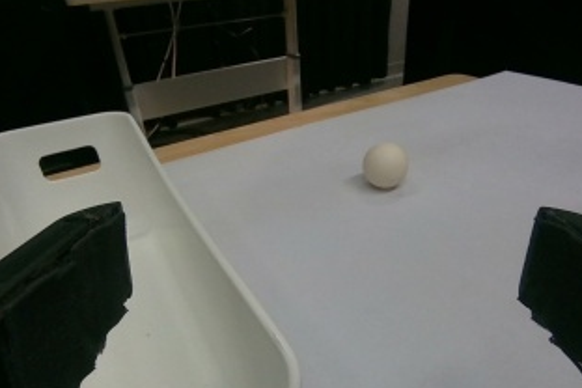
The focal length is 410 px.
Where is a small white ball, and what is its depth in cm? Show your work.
Position in the image: (385, 163)
Edges: (362, 165), (407, 165)
Span in the image = 407 − 362 = 45 px
Real span ≈ 3.8 cm
Depth = focal length × real span ÷ span in the image = 410 × 3.8 ÷ 45 = 34.6 cm
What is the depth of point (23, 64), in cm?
175.1
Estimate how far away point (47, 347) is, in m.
0.064
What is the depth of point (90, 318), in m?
0.075
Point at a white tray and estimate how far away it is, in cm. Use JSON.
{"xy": [198, 368], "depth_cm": 21.9}
